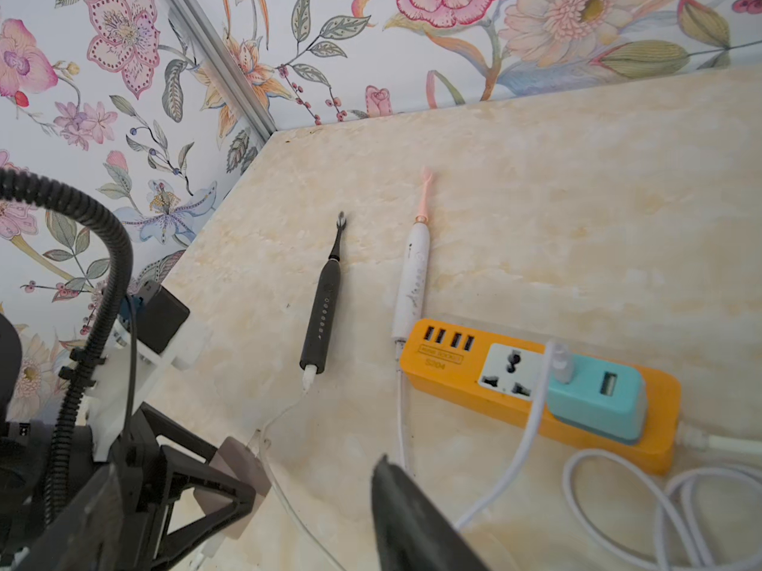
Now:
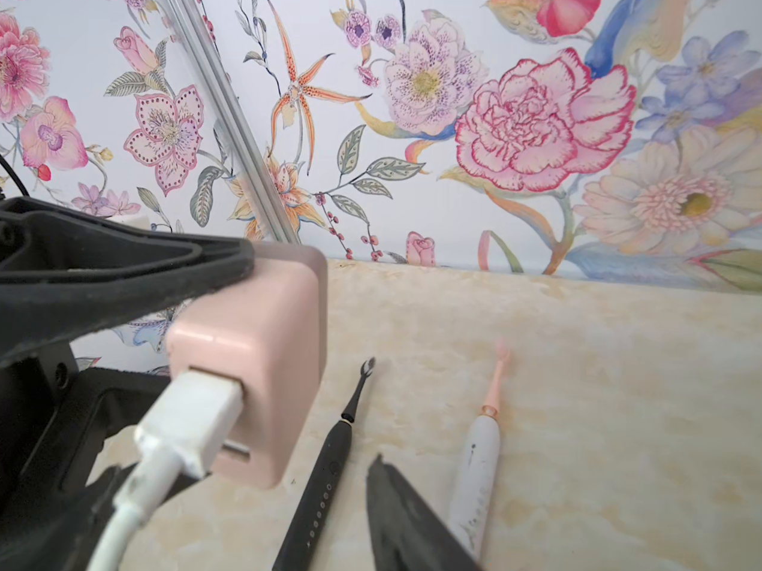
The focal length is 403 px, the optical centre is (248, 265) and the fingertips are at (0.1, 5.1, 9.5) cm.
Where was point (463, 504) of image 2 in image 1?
[406, 283]
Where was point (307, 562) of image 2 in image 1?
[325, 349]
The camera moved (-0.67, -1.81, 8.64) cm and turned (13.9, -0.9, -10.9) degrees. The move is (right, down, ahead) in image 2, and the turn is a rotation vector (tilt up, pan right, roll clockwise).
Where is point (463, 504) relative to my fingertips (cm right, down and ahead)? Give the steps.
Same point in image 1: (406, 283)
Lens distortion: small, but non-square pixels can throw off triangulation
Estimated depth ≈ 28.3 cm
Right of the camera ≈ 15.1 cm
Down from the camera ≈ 15.7 cm
Offset = (right, down, depth) - fingertips = (15.1, 15.7, 28.3) - (0.1, 5.1, 9.5) = (15.0, 10.6, 18.8) cm
Between the fingers? no
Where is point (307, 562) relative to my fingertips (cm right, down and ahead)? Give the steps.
Same point in image 1: (325, 349)
Lens distortion: small, but non-square pixels can throw off triangulation
Estimated depth ≈ 29.9 cm
Right of the camera ≈ 4.4 cm
Down from the camera ≈ 20.6 cm
Offset = (right, down, depth) - fingertips = (4.4, 20.6, 29.9) - (0.1, 5.1, 9.5) = (4.3, 15.5, 20.4) cm
Between the fingers? no
